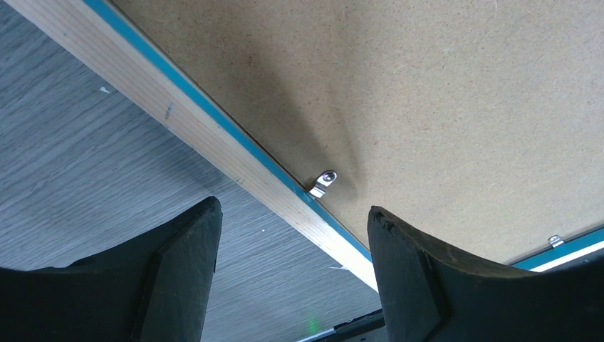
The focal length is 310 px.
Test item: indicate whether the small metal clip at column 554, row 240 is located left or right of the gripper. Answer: Right, judging by the image.
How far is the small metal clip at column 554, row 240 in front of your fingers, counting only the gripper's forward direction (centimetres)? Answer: 2.9cm from the fingertips.
